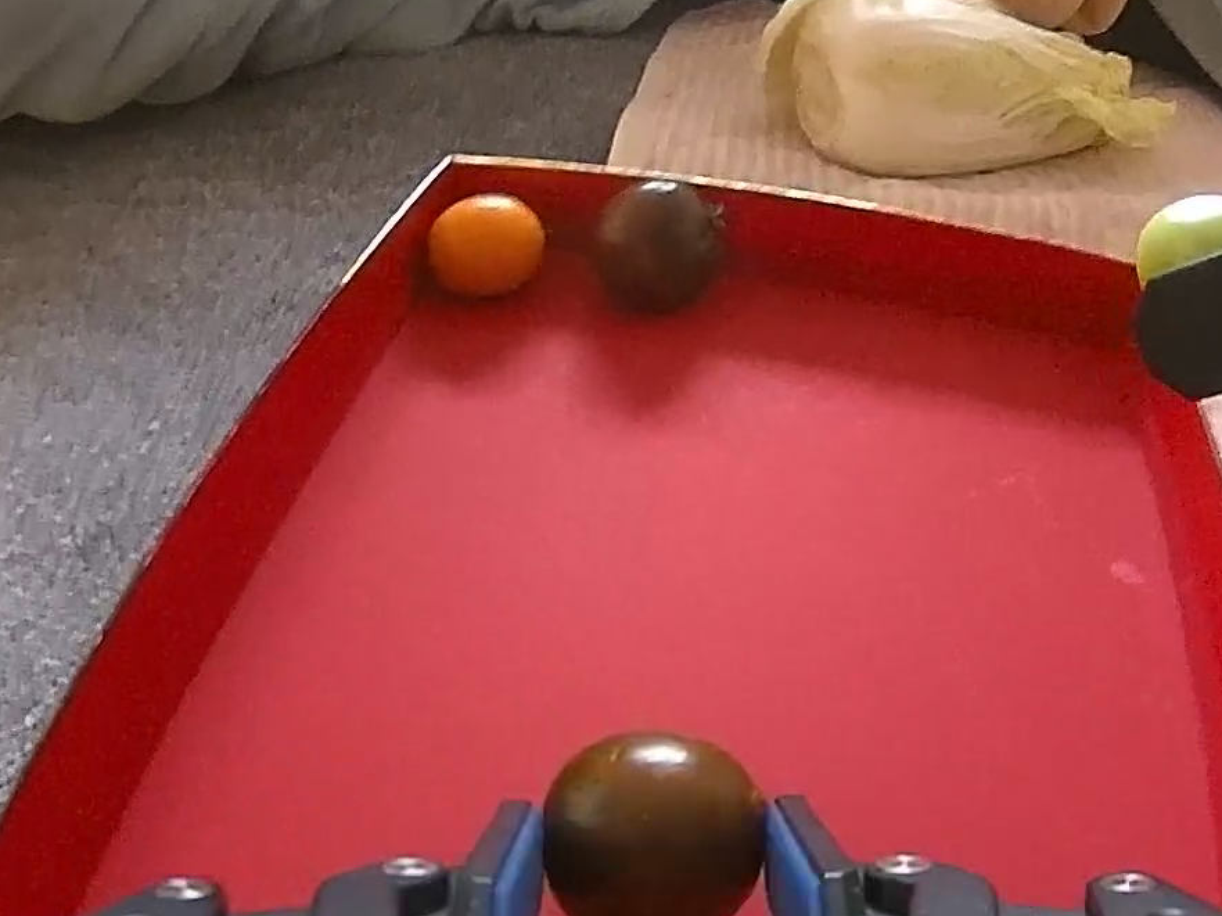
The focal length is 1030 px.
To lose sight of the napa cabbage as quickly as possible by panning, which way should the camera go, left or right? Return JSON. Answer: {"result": "left"}
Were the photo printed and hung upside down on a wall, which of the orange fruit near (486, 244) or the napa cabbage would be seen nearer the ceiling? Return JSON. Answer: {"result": "the orange fruit"}
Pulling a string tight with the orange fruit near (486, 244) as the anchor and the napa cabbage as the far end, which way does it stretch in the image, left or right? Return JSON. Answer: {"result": "right"}
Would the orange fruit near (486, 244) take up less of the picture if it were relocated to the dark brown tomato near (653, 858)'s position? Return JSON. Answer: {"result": "no"}
